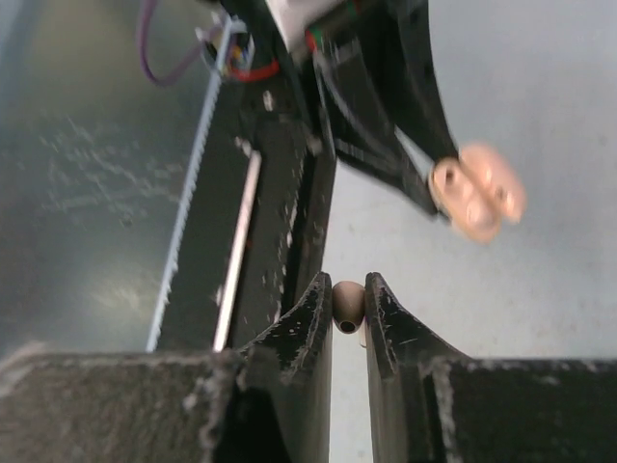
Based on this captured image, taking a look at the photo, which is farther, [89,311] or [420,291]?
[89,311]

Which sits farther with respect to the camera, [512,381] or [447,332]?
[447,332]

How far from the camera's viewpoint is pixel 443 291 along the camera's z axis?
1.169 feet

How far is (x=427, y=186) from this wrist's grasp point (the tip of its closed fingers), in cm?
12.4

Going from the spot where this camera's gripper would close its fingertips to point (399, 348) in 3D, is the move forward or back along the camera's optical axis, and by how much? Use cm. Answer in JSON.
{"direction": "back", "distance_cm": 6.9}

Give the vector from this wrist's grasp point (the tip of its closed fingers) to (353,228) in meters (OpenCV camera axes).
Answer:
(0.029, -0.021, 0.249)

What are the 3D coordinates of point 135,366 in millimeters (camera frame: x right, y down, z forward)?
(-14, 11, 36)

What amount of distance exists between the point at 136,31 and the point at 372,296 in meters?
0.575

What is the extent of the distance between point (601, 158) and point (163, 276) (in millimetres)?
434

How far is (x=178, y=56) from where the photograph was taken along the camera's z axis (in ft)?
1.711

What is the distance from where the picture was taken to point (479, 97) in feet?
1.307

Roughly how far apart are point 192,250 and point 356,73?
288mm

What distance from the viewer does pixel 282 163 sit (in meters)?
0.439

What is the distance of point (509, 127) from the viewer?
0.381 m

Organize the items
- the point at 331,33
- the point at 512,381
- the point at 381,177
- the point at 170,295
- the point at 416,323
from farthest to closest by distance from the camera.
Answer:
the point at 170,295 → the point at 381,177 → the point at 331,33 → the point at 416,323 → the point at 512,381

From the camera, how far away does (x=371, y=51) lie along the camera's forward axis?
0.725ft

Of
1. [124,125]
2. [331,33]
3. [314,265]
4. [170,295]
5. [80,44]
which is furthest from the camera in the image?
[80,44]

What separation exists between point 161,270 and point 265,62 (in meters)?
0.254

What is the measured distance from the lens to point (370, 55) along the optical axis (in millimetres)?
222

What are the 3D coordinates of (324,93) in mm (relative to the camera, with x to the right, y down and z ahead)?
(9, -71, 215)

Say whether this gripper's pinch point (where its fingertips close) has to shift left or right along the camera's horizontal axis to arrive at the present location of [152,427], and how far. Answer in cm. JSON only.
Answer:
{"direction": "left", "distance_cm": 2.7}

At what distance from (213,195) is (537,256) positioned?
1.052 feet

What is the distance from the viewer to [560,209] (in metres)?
0.346

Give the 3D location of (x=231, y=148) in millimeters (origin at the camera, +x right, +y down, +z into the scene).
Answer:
(-81, -90, 459)

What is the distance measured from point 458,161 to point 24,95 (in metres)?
0.585

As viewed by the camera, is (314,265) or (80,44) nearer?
(314,265)

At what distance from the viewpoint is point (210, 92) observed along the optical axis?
490 mm
